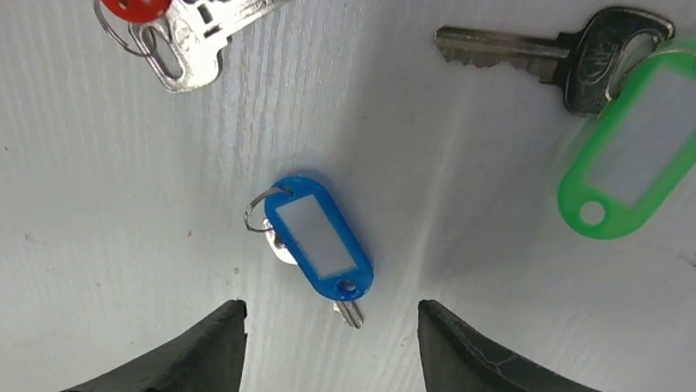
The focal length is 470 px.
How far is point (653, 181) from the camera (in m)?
0.110
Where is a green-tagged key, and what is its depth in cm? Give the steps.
Pixel: (661, 125)
Opposite edges: (606, 109), (691, 167)
Size in pixels = sqrt((691 - 606)^2 + (167 - 109)^2) = 103 px
Real size ≈ 2.3 cm
Depth = focal length * real size / size in pixels = 470 * 2.3 / 103 = 10.5 cm
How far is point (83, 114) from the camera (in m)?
0.144
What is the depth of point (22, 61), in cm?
13.8
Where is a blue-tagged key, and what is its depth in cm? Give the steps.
Pixel: (307, 224)
Opposite edges: (268, 191), (369, 288)
Size in pixels = sqrt((369 - 268)^2 + (288 - 191)^2) = 140 px
Real size ≈ 4.6 cm
Depth = focal length * real size / size in pixels = 470 * 4.6 / 140 = 15.4 cm
